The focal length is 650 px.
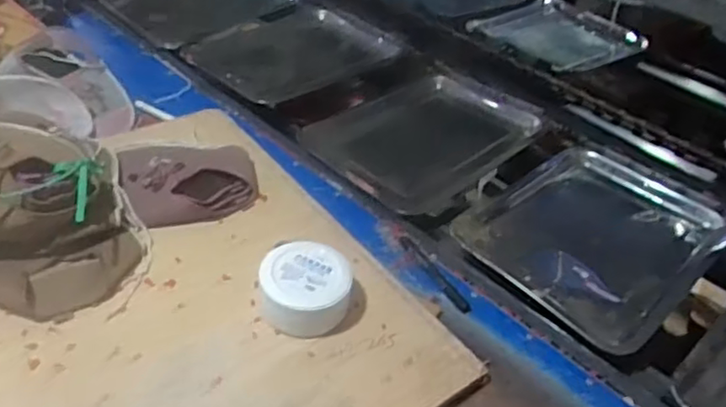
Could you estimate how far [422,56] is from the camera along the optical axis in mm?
1240

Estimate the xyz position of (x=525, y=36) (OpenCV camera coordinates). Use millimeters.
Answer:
(359, -370, 1444)

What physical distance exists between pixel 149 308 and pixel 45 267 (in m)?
0.129

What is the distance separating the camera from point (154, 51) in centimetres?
124.5

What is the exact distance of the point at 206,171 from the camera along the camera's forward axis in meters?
0.884

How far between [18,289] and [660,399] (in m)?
0.724

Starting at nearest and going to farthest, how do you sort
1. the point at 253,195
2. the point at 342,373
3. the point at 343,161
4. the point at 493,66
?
the point at 342,373 < the point at 253,195 < the point at 343,161 < the point at 493,66

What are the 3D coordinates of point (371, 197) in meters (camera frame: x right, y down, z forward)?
(0.013, -0.009, 0.954)

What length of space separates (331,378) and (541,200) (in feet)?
1.622

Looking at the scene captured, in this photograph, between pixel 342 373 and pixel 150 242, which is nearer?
pixel 342 373

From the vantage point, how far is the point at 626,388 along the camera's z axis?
2.459ft

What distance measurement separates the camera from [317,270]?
0.728 metres

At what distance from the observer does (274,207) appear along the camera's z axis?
0.892m

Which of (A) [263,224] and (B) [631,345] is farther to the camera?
(A) [263,224]

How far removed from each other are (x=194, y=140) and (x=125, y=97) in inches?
7.26

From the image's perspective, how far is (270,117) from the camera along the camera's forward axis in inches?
42.32

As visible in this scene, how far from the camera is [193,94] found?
1139mm

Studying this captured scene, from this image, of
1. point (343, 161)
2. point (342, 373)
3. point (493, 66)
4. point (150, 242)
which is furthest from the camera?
point (493, 66)

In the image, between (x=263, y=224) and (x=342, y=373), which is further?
(x=263, y=224)

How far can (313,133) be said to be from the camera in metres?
1.056

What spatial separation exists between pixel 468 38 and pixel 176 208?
2.453 feet

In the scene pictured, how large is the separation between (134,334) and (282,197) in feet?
0.933

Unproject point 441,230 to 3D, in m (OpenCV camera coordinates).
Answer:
(0.108, 0.037, 0.893)
